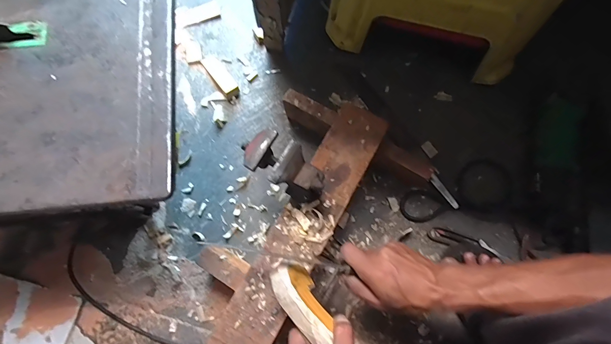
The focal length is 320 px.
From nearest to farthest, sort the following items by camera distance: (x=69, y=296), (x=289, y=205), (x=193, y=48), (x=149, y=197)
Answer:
(x=149, y=197), (x=289, y=205), (x=69, y=296), (x=193, y=48)

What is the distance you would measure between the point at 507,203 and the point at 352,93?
0.342 m

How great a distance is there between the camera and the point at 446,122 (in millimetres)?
610

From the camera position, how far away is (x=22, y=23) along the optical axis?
0.387 meters

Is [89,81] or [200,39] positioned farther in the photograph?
[200,39]

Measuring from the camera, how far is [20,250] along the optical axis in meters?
0.576

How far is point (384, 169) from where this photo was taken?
595 mm

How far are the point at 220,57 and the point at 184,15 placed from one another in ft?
0.406

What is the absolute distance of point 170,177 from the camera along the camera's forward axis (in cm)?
35.3

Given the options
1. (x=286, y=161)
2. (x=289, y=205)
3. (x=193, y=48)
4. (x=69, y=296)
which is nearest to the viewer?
(x=286, y=161)

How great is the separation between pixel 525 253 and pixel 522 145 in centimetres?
19.3

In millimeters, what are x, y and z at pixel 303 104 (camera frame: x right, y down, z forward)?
(-3, -114, 541)

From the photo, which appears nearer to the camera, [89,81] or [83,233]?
[89,81]

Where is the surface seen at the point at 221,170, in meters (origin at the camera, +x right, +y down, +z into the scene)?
(-0.157, -0.003, 0.598)

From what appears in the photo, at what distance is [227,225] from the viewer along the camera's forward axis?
576 millimetres

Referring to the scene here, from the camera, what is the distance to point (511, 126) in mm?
601

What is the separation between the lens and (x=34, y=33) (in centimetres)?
38.9

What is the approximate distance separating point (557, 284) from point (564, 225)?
0.870 feet

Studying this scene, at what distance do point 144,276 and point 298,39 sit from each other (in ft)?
1.745

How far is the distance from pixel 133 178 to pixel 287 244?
0.221 m

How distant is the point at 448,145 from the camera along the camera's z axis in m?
0.598

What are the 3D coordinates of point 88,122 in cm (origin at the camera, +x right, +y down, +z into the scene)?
(-24.9, -5.6, 36.8)

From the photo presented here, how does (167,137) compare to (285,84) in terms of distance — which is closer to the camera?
(167,137)
